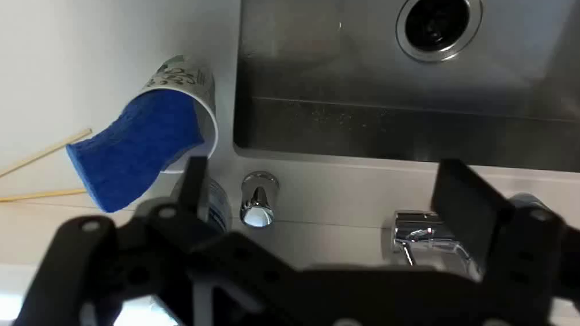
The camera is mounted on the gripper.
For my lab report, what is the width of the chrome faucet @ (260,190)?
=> 4.0 cm
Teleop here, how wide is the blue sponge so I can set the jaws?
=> 6.1 cm
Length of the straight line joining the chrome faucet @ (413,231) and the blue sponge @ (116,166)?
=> 32.5 cm
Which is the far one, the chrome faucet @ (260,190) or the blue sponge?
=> The chrome faucet
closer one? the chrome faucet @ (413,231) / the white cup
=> The white cup
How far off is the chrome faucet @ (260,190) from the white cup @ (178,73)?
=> 18.9 cm
